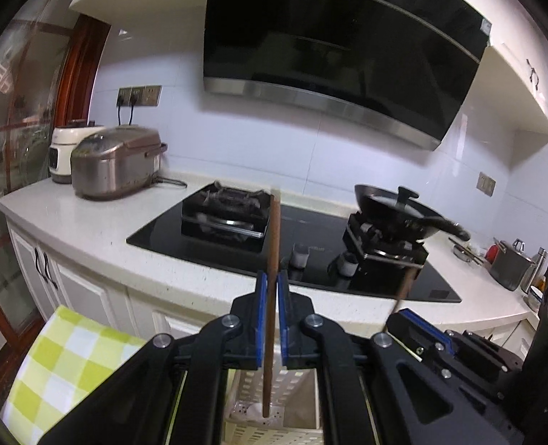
Q1. Work out how far the spot at pixel 343,357 is from the camera's viewpoint.
(a) 2.3in
(b) 4.0in
A1. (a) 2.3in

Q2. depth from camera for the spot at pixel 174,63
(a) 18.8in
(b) 26.8in
A2. (b) 26.8in

Q3. what is distance between the spot at pixel 253,150 and the spot at pixel 343,357
(a) 32.4in
(b) 19.5in
(c) 53.9in
A3. (a) 32.4in

